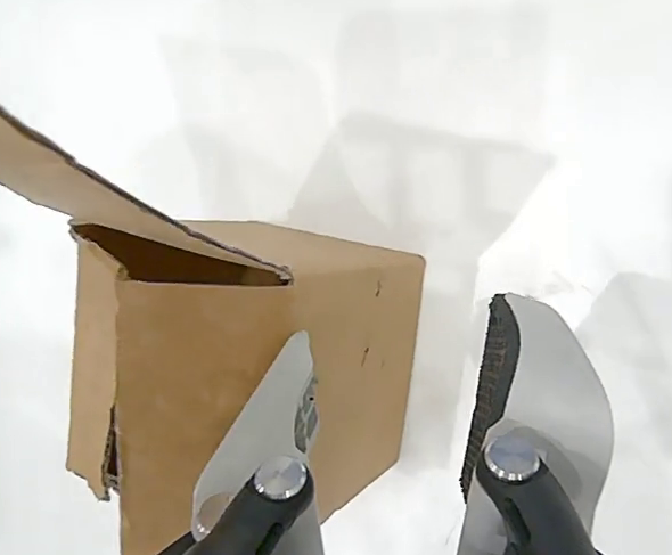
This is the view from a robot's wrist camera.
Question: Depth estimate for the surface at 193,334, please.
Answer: Roughly 0.115m.

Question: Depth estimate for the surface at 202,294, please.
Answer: Roughly 0.115m.

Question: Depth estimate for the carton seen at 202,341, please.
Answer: Roughly 0.116m.

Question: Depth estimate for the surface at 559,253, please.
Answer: Roughly 0.170m.

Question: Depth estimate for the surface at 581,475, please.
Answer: Roughly 0.084m.

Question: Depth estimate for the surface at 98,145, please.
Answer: Roughly 0.284m.

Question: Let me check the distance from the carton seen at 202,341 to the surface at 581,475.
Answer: Roughly 0.077m.

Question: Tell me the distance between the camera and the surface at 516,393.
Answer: Roughly 0.090m.

